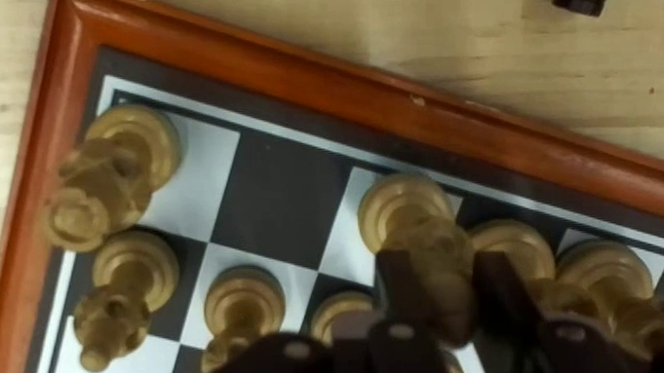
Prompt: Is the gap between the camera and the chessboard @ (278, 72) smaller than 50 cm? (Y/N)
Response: Y

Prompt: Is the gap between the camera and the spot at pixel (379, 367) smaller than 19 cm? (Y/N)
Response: Y

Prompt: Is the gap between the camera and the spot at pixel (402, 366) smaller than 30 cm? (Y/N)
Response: Y

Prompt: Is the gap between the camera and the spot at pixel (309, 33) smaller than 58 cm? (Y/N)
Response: Y

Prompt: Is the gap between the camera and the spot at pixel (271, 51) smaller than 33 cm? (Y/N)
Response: Y

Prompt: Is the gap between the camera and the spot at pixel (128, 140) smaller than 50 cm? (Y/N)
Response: Y

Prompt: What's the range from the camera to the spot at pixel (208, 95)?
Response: 23.3 cm

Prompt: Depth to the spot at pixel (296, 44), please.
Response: 25.0 cm

